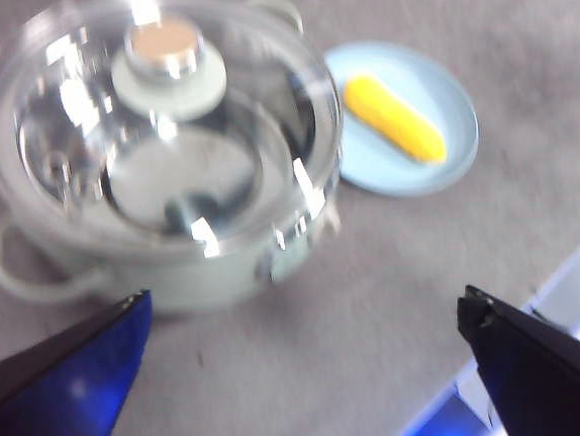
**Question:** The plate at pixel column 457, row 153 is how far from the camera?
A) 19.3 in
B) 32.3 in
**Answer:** A) 19.3 in

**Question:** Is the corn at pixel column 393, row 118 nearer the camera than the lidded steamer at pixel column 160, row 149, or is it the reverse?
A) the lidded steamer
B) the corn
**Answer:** A) the lidded steamer

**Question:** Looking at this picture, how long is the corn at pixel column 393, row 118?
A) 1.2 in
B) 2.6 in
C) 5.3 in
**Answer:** C) 5.3 in

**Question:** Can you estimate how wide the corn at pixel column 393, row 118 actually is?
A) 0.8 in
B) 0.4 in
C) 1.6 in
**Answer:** C) 1.6 in

